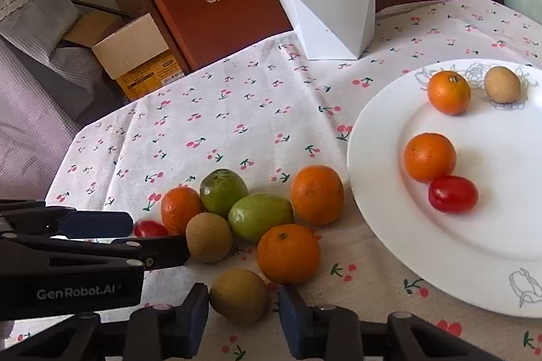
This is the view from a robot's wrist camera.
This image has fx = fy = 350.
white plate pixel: (533, 233)
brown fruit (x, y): (240, 296)
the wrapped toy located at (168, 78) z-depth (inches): not in frame
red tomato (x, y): (453, 194)
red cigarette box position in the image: not found
